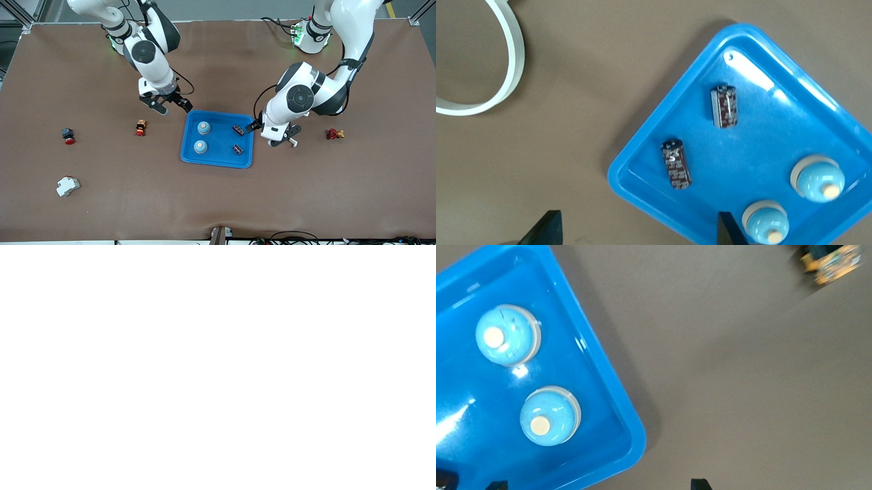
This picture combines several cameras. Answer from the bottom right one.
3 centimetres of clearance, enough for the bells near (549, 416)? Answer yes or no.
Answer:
no
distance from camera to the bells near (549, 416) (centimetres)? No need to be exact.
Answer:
Maybe 31 centimetres.
